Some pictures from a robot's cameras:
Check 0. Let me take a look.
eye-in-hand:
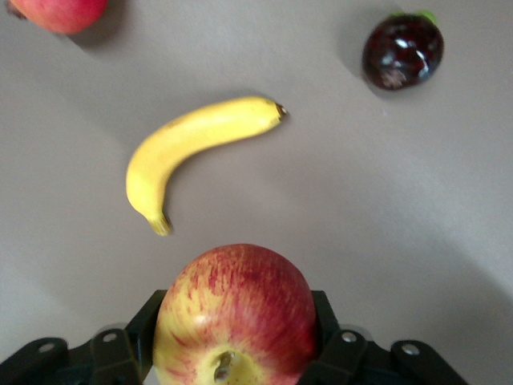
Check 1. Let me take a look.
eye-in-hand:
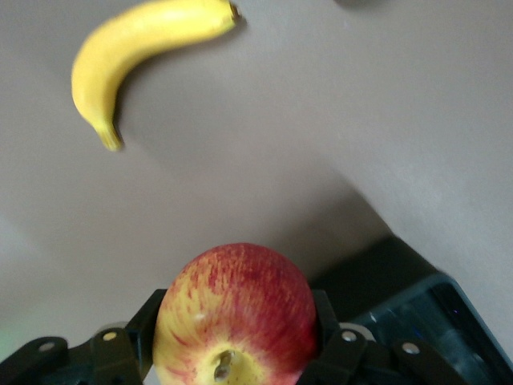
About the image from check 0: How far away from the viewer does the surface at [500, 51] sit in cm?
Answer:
It's about 27.6 cm away.
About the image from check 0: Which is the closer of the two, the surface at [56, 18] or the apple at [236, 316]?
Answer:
That's the apple at [236, 316].
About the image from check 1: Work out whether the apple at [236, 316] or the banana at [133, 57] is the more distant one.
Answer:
The farther one is the banana.
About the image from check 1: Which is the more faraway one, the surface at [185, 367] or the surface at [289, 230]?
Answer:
The surface at [289, 230], I'd say.
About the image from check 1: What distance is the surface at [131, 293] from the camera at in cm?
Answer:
The depth is 39.8 cm.
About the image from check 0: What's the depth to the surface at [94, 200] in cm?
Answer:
Depth: 35.5 cm.
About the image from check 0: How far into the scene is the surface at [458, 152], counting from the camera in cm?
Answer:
The surface at [458, 152] sits about 30.3 cm away.
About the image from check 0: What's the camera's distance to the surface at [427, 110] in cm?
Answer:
That's 29.5 cm.
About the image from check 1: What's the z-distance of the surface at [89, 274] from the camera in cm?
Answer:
Estimated at 39.5 cm.
